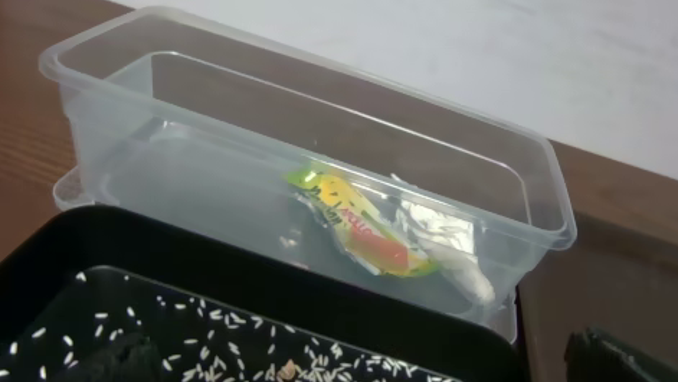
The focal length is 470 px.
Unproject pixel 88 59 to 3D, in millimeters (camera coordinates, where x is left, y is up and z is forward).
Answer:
(156, 82, 297)

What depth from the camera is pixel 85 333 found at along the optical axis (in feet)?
0.830

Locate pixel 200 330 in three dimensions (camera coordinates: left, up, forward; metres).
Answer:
(0.078, -0.079, 0.269)

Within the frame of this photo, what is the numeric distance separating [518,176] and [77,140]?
303 mm

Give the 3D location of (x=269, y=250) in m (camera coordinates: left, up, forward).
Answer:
(0.045, -0.039, 0.309)

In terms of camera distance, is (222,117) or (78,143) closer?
(78,143)

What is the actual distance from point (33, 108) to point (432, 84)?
42.7cm

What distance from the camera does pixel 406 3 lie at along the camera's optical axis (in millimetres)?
546

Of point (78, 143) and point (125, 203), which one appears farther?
point (125, 203)

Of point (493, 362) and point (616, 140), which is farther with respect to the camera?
point (616, 140)

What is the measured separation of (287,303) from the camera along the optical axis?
0.280m

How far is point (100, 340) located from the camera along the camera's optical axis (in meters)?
0.252

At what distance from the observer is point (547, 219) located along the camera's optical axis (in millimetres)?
280

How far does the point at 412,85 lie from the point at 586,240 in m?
0.285

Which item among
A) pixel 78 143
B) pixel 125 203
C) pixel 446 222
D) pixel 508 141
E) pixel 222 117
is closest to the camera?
pixel 446 222

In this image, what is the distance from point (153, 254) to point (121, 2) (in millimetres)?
466

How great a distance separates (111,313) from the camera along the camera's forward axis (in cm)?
26.6

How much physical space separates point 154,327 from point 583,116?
0.544 metres

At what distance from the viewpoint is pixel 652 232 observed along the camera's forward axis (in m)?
0.474

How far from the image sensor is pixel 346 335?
11.09 inches

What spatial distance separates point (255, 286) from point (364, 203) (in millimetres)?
81

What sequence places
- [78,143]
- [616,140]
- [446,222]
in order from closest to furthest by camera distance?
1. [446,222]
2. [78,143]
3. [616,140]

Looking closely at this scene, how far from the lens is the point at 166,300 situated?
280 millimetres
